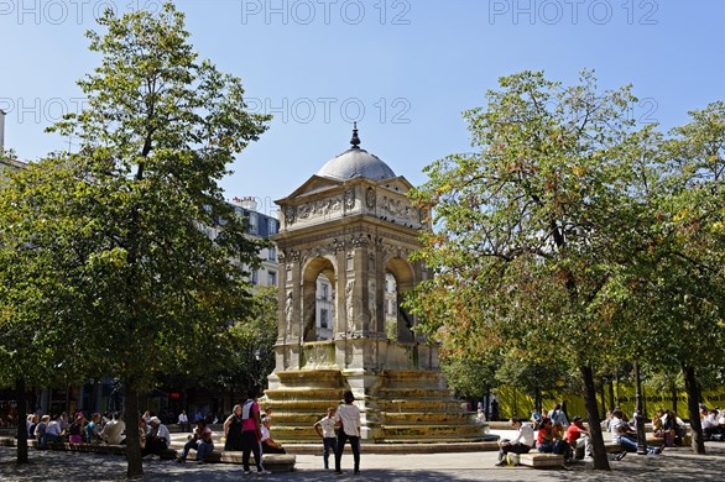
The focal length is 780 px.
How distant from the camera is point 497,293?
1501cm

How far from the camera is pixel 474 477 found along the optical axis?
14.4 m

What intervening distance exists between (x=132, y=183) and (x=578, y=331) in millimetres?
8531

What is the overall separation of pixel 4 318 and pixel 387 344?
12336mm

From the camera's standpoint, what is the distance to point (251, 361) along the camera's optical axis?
4773cm

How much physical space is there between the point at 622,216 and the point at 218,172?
7.99 m

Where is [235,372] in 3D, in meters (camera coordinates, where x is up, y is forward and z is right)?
(-8.14, 47.95, -7.83)

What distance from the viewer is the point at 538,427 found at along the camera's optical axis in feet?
61.3

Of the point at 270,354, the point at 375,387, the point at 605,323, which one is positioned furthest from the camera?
the point at 270,354

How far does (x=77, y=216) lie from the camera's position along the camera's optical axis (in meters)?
14.3

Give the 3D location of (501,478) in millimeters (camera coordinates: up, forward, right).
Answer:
(-4354, 14185, 2545)

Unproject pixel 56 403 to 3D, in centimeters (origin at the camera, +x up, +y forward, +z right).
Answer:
(-976, 4657, -1838)

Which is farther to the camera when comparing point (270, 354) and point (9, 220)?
point (270, 354)

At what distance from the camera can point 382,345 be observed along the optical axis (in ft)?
79.6

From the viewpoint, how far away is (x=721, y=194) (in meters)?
14.8

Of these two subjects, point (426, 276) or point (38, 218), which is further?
point (426, 276)

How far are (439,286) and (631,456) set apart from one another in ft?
25.8

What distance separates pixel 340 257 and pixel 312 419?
528cm

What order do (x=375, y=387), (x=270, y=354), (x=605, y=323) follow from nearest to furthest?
(x=605, y=323), (x=375, y=387), (x=270, y=354)

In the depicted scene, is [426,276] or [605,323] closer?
[605,323]

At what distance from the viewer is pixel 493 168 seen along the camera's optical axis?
15.5 m

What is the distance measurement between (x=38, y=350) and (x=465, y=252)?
8.40m

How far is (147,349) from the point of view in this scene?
553 inches
